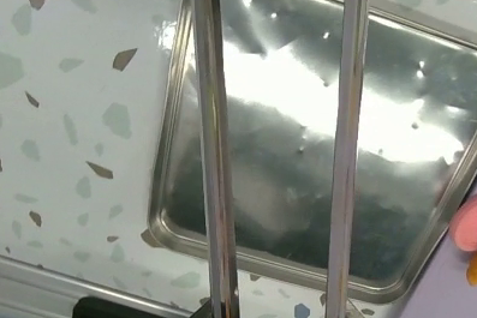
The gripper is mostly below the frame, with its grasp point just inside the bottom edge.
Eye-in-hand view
The Euclidean distance from the gripper fingertips to the lid located at (x=434, y=114) is 174mm.
